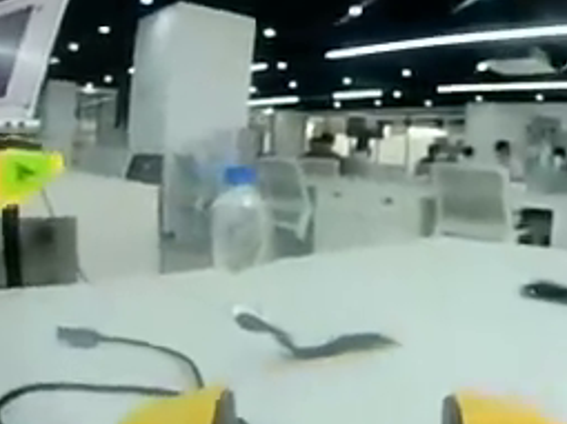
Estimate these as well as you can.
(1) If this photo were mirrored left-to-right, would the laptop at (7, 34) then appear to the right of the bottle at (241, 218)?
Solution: Yes
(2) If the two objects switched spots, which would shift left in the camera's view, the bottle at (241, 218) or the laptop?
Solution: The bottle
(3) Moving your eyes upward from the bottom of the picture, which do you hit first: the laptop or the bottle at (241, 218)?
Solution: The bottle
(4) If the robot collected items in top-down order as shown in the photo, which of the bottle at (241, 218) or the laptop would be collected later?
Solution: The bottle
